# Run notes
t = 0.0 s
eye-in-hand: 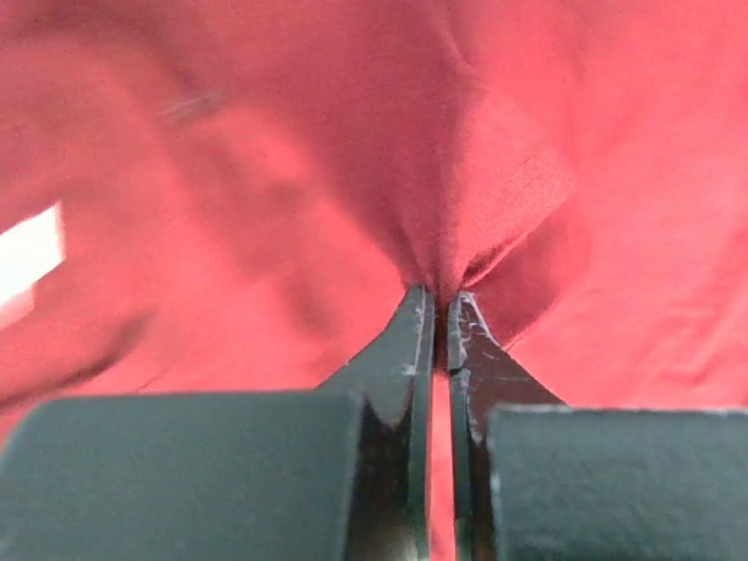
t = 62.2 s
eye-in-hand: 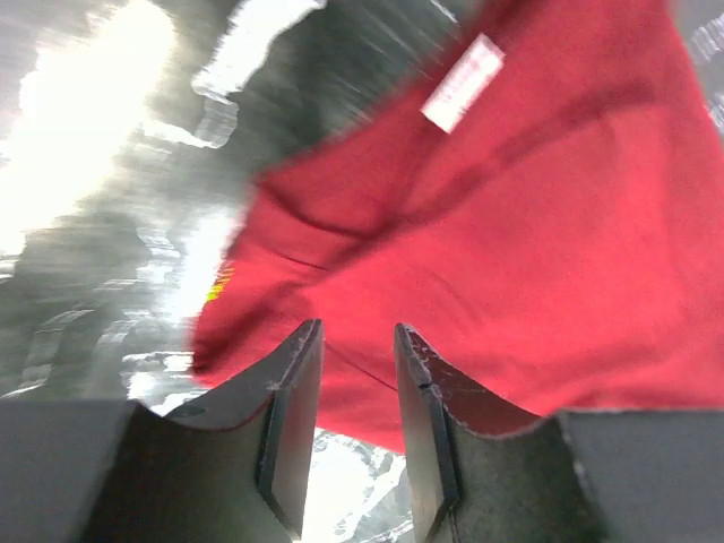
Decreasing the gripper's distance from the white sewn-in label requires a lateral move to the right.
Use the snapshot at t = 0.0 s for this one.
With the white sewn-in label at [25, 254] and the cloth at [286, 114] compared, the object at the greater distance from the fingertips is the white sewn-in label.
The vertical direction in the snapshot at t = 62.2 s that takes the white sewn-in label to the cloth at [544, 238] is down.
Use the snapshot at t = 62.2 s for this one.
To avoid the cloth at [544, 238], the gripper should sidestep left.
